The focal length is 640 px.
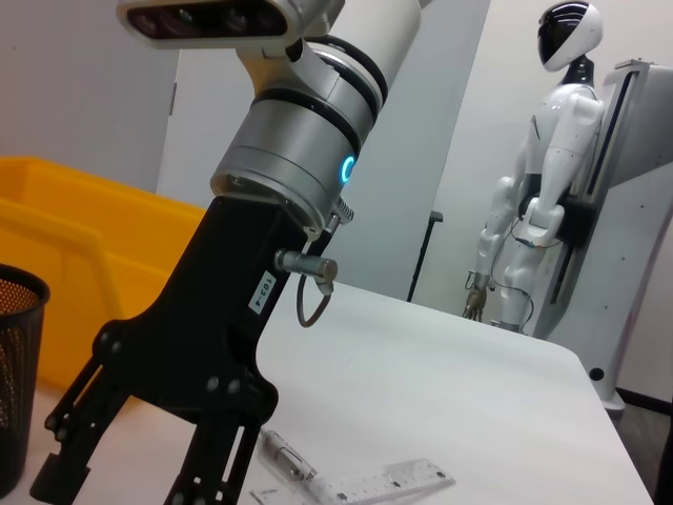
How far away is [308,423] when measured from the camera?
476mm

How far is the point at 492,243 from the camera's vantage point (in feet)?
7.665

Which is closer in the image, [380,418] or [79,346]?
[79,346]

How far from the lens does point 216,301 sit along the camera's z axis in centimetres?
26.2

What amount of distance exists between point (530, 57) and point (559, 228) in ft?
2.921

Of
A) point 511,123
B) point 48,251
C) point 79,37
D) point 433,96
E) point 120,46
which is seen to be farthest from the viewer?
point 511,123

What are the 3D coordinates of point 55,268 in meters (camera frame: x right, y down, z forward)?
(-0.177, 0.009, 0.416)

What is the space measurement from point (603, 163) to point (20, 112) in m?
1.682

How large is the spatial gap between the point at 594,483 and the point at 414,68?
0.597 metres

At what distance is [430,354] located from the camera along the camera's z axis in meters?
0.673

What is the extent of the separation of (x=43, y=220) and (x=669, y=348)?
8.804ft

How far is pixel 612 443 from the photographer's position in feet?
1.855

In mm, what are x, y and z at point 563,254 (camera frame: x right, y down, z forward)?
(702, -3, 1936)

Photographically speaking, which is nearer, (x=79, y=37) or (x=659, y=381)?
(x=79, y=37)

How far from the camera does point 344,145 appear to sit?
0.304 metres

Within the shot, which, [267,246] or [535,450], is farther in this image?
[535,450]

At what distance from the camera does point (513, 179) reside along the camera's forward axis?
2228 mm

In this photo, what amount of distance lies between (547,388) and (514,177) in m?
1.663

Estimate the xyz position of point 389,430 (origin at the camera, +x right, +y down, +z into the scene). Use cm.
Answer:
(4.6, 13.5, 49.4)

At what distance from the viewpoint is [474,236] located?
2649mm

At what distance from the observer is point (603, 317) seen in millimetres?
1965

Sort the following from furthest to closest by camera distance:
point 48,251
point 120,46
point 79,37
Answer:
point 120,46
point 79,37
point 48,251

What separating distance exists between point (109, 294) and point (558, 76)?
2.407 metres
